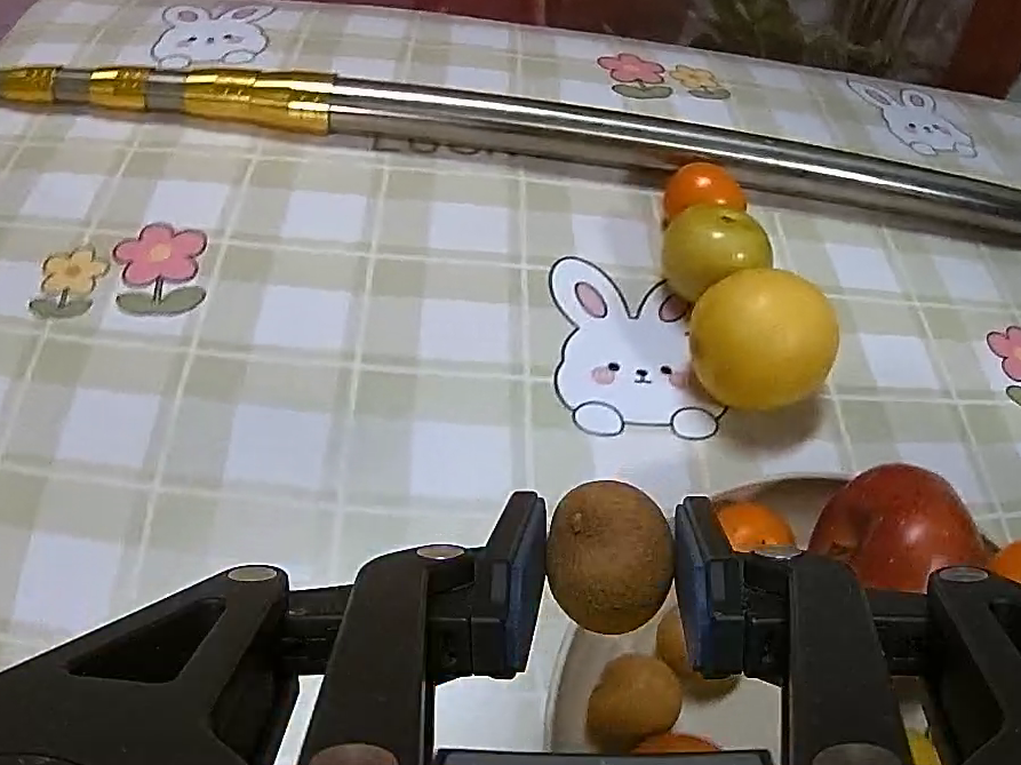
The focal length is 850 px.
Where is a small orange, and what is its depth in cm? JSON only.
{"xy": [700, 180], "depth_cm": 39.2}
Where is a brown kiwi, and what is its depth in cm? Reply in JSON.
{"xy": [611, 541], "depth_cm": 13.2}
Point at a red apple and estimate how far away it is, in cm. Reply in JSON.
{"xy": [896, 520], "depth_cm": 24.3}
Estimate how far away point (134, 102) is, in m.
0.382
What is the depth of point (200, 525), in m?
0.254
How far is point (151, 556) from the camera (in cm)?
24.1
